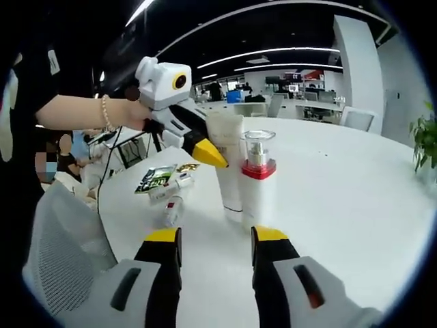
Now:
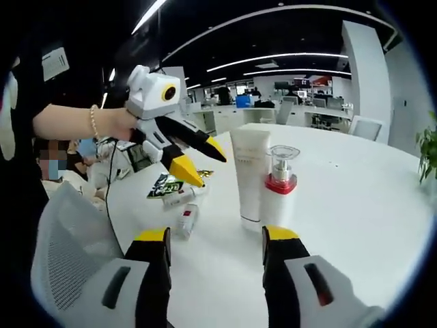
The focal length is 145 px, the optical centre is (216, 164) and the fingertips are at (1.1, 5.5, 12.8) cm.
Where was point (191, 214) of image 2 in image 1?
[174, 206]
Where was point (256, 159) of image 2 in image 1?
[232, 145]
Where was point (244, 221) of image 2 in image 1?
[227, 211]
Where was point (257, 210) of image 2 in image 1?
[238, 199]
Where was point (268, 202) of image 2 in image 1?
[246, 189]
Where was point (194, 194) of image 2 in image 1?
[178, 186]
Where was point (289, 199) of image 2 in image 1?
[268, 184]
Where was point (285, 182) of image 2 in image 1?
[261, 167]
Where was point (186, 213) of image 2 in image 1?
[169, 205]
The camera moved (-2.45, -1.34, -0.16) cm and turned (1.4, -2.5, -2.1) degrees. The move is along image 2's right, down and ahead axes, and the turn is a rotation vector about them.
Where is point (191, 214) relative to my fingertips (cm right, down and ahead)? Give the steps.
Match in image 1: (174, 206)
Lens distortion: too large to triangulate
Estimated depth ≈ 28.3 cm
Right of the camera ≈ -5.1 cm
Down from the camera ≈ 10.3 cm
From the fingertips = (right, down, depth) - fingertips = (-5.1, 10.3, 28.3) - (1.1, 5.5, 12.8) = (-6.2, 4.8, 15.5) cm
Would closing now pinch that exact spot? no
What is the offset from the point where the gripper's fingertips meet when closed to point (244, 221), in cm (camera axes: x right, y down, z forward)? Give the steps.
Match in image 1: (227, 211)
Lens distortion: too large to triangulate
Estimated depth ≈ 25.1 cm
Right of the camera ≈ 5.3 cm
Down from the camera ≈ 10.5 cm
From the fingertips = (right, down, depth) - fingertips = (5.3, 10.5, 25.1) - (1.1, 5.5, 12.8) = (4.2, 5.0, 12.3) cm
Would closing now pinch that exact spot? no
